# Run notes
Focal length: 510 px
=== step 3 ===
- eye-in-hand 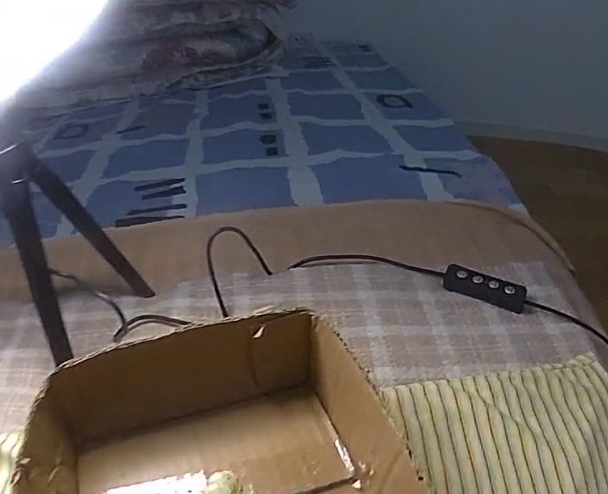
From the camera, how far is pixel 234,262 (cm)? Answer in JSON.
{"result_cm": 44.7}
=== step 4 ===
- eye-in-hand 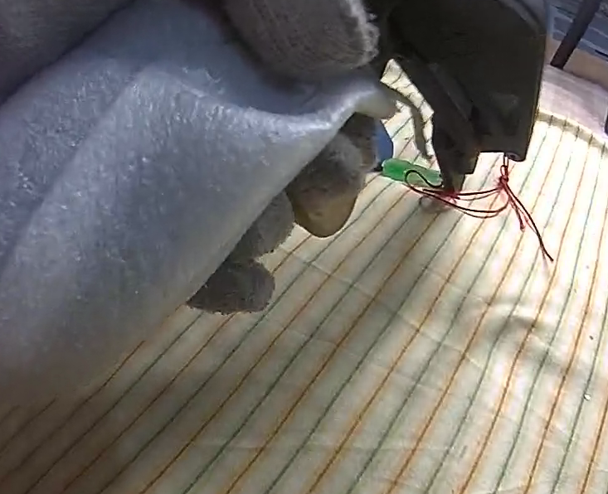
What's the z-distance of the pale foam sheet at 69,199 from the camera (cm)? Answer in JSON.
{"result_cm": 6.4}
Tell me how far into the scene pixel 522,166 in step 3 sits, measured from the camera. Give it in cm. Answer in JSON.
{"result_cm": 149.3}
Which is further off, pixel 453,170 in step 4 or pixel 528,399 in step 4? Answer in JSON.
{"result": "pixel 453,170 in step 4"}
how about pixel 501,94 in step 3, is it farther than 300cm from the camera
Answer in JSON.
{"result": false}
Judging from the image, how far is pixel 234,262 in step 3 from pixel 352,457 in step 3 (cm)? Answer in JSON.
{"result_cm": 22.8}
